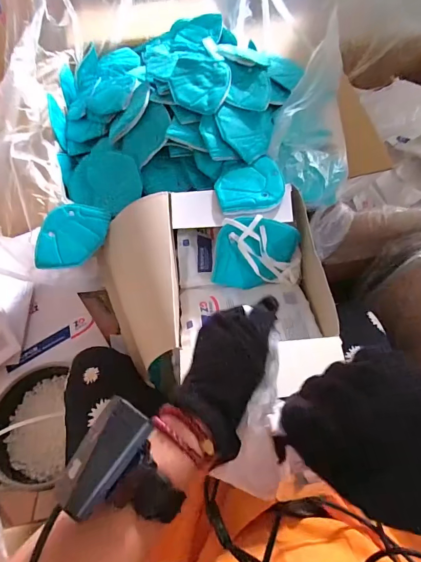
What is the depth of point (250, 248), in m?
0.526
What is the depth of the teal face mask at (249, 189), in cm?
55.4
